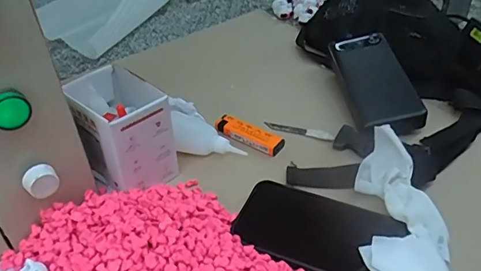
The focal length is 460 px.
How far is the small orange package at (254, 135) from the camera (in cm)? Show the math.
Edge pixels: (216, 120), (281, 149)
Actual size ≈ 7.9 cm
Size in the image = sqrt((281 - 216)^2 + (149 - 120)^2) = 71 px
Depth = focal length * actual size / size in the image = 460 * 7.9 / 71 = 51.2 cm
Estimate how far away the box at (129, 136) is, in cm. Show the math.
Edge pixels: (106, 65), (150, 185)
Actual size ≈ 12.7 cm
Size in the image = sqrt((150 - 106)^2 + (185 - 65)^2) = 128 px
Depth = focal length * actual size / size in the image = 460 * 12.7 / 128 = 45.6 cm
